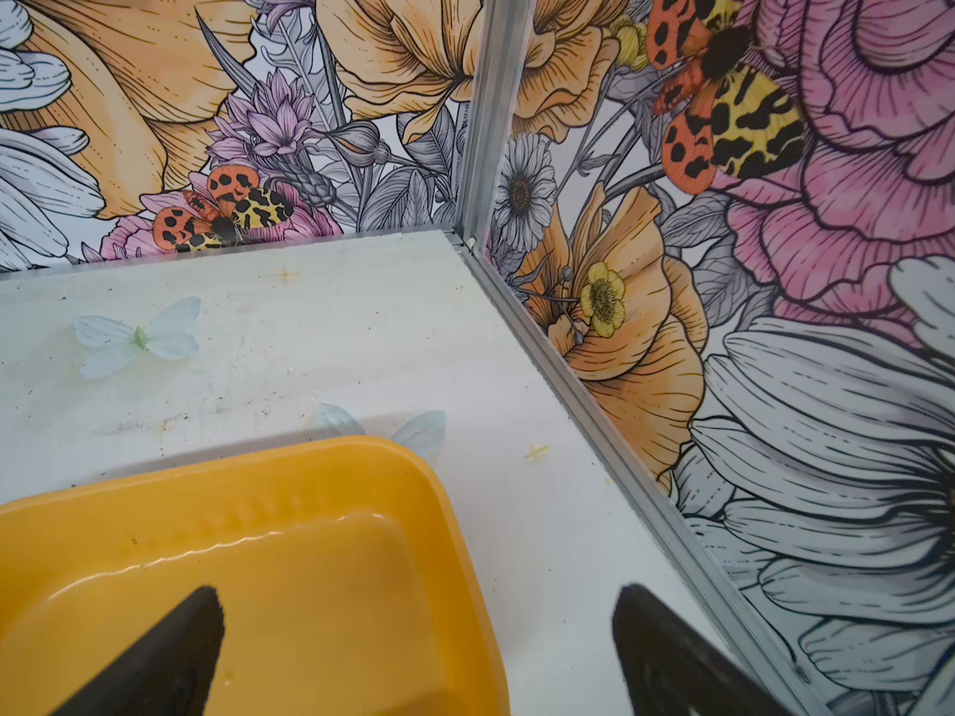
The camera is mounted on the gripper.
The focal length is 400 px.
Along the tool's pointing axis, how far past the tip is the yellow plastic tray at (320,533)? 0.124 m.
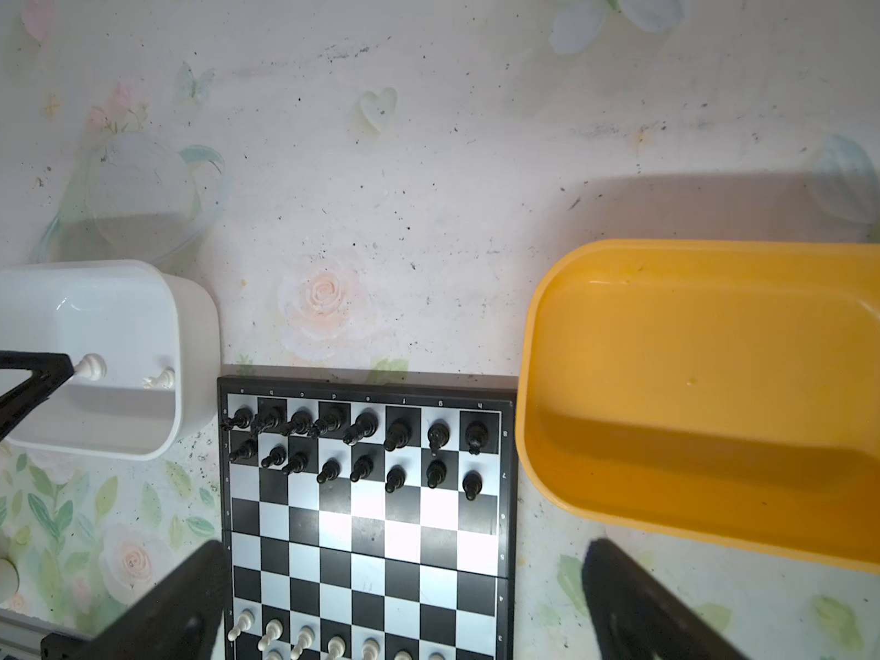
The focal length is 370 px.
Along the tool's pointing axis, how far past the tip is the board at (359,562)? 0.155 m.
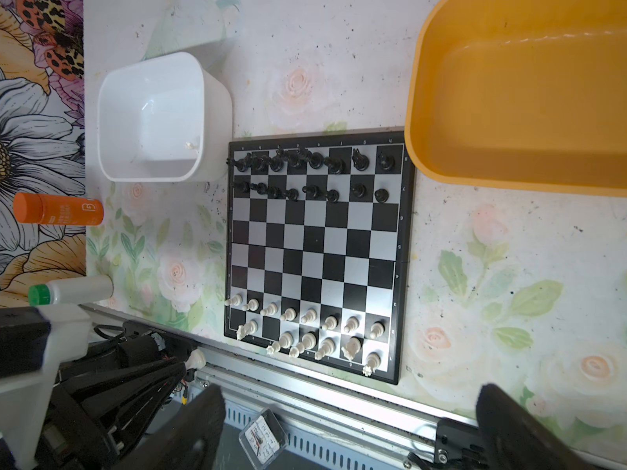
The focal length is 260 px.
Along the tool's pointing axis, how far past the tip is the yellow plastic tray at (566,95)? 0.229 m.
